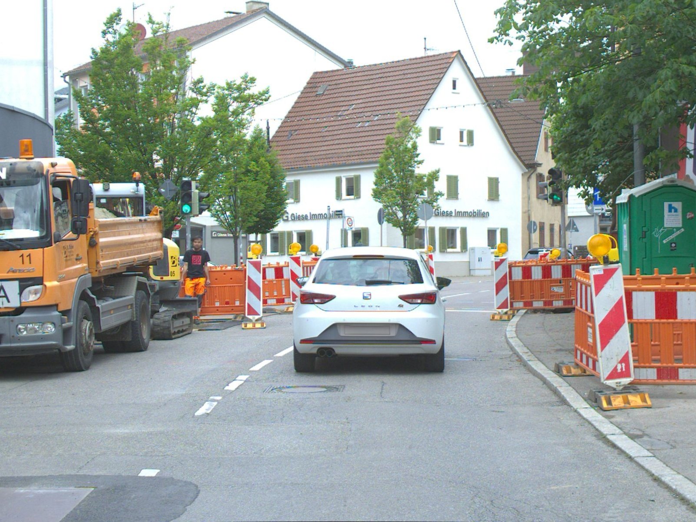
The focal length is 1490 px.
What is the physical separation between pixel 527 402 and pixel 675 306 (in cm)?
172

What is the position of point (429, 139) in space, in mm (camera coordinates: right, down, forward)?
(3847, -5675, 70211)

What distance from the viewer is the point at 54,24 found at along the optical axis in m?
41.5

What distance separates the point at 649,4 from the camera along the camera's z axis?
55.9 feet

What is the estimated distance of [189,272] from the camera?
24776 mm

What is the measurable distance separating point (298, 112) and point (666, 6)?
6276 centimetres

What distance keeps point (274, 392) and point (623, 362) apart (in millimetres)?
3652

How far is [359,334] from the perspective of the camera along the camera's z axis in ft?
53.2

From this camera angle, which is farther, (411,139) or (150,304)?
(411,139)

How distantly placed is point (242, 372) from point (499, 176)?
57.3m

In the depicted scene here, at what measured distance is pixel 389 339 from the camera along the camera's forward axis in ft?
52.8

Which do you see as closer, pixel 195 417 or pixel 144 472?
pixel 144 472

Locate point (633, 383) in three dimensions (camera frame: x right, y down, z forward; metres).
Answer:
(2.58, 1.10, 13.48)

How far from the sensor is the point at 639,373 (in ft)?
44.3

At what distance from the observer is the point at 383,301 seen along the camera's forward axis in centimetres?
1611

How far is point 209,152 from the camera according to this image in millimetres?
42591

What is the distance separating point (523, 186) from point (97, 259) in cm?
5786

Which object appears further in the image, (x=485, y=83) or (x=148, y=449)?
(x=485, y=83)

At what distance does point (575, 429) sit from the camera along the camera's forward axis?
12.5m

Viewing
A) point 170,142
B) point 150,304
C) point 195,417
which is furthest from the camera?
point 170,142

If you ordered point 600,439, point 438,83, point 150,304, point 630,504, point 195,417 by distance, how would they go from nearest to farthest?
point 630,504, point 600,439, point 195,417, point 150,304, point 438,83

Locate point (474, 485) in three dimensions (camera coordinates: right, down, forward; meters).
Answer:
(0.79, 1.40, 9.35)

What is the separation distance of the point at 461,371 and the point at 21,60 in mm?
26512
